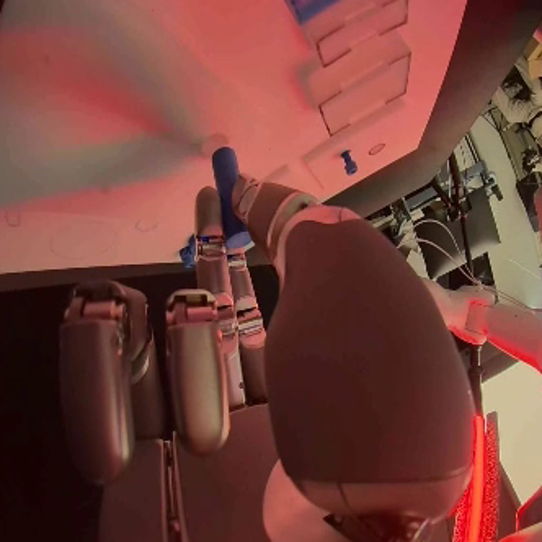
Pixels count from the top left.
the spot at [164, 248] camera range - 26 cm
the spot at [126, 159] z-depth - 11 cm
the spot at [314, 108] distance from the spot at [185, 248] - 21 cm
